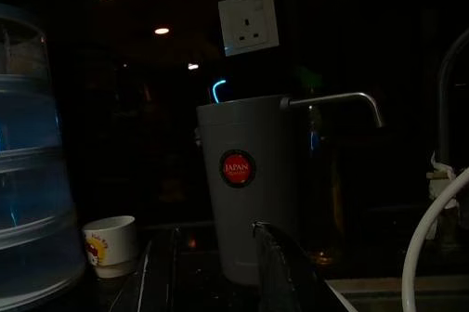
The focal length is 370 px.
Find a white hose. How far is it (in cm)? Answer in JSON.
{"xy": [408, 294], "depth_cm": 25.3}
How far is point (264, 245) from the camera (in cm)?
9.7
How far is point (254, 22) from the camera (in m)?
0.56
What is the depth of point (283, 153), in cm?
45.4
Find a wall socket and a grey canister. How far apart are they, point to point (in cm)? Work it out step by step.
Wall socket: at (247, 16), depth ≈ 55.9 cm
Grey canister: at (247, 136), depth ≈ 44.8 cm
Difference in the image plane ≈ 19.0 cm
Depth difference = 55.9 − 44.8 = 11.1 cm
Straight-line distance = √(difference in the image plane² + depth difference²) = √(19.0² + 11.1²) = 22.0 cm
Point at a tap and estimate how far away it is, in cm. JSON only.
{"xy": [288, 103], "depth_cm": 44.5}
